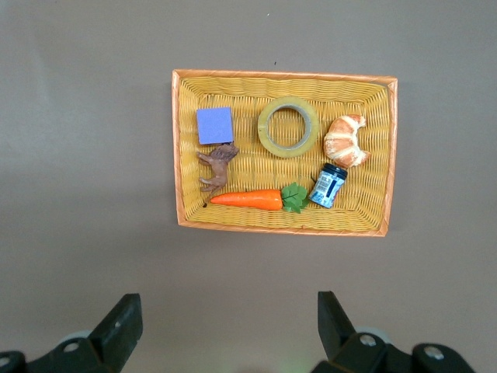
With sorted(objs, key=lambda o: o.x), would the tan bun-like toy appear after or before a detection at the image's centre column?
after
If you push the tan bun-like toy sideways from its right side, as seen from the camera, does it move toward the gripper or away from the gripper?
toward the gripper
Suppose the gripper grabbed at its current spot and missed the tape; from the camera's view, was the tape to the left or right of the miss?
right
